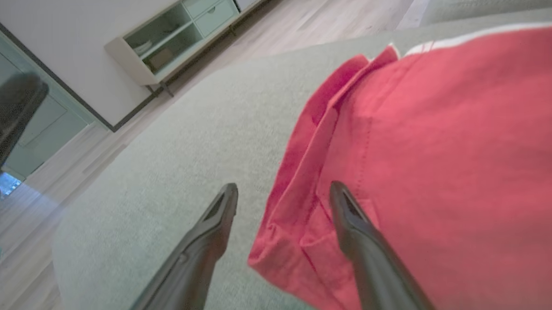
camera range to the spot at pixel (365, 125)	10cm
camera range to the garment @ (447, 147)	8cm
camera range to the spot at pixel (234, 58)	182cm
camera range to the spot at pixel (126, 71)	185cm
